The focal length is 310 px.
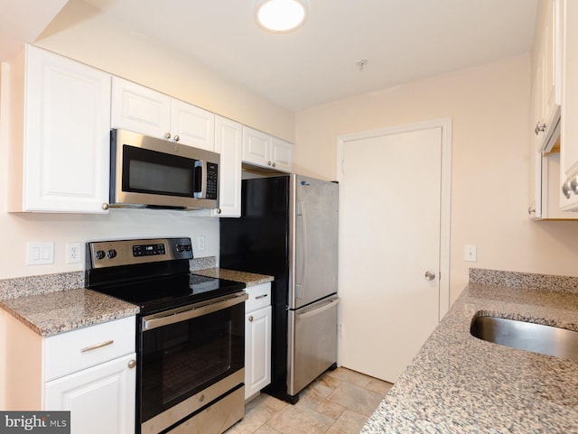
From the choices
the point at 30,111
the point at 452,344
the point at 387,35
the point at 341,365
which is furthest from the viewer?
the point at 341,365

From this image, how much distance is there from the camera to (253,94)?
2645 millimetres

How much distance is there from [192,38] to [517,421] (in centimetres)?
225

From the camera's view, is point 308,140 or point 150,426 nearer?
point 150,426

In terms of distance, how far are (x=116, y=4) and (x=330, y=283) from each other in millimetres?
2353

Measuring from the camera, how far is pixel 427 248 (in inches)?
93.6

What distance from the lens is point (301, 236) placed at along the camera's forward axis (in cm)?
230

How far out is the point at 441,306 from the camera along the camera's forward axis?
2.31 meters

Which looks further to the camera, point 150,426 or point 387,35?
point 387,35

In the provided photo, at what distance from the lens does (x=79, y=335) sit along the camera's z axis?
51.2 inches

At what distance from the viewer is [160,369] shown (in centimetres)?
156

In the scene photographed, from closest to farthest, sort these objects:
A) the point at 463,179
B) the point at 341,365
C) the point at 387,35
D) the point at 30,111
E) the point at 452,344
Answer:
the point at 452,344 < the point at 30,111 < the point at 387,35 < the point at 463,179 < the point at 341,365

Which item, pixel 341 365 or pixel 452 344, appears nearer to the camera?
pixel 452 344

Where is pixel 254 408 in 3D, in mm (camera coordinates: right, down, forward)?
(-244, 1341, 2174)

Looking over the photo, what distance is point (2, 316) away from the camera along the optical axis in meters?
1.57

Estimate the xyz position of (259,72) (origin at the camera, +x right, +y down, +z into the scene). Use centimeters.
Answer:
(-22, -108, 233)

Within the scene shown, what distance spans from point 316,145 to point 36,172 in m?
2.17

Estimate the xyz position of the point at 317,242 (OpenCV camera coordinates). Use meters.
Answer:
(0.23, 0.20, 2.49)

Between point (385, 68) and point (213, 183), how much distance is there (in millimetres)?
1479

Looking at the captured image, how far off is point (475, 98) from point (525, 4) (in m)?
0.70

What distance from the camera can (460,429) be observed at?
0.62 metres

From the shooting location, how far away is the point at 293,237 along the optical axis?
224 cm

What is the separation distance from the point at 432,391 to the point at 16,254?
1957 millimetres
